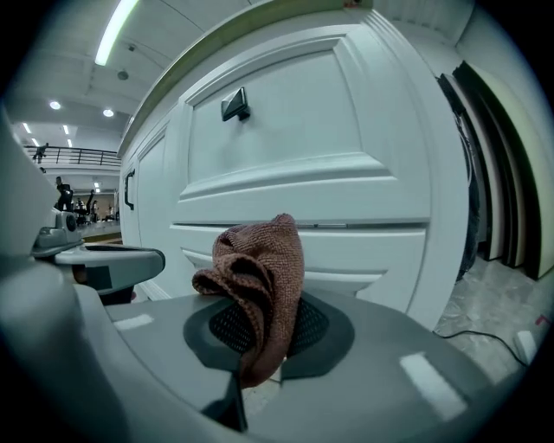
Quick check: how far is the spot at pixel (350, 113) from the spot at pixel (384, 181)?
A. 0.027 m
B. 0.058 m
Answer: B
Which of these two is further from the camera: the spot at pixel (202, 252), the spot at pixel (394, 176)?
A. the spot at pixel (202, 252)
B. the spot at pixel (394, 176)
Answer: A
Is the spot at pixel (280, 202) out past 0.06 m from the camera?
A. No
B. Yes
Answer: B
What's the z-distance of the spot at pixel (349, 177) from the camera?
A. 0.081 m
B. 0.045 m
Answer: A
